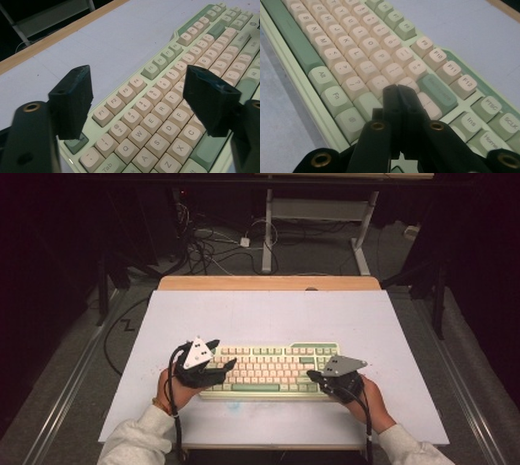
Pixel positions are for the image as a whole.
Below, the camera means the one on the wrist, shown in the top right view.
**Question:** Next: overall length of the long green key seen at (436,93). In cm, please. Digits only.
**Answer:** 3.6

**Question:** What's the depth of the long green key seen at (436,93) in this frame? In cm, please. Digits only.
**Answer:** 14.3

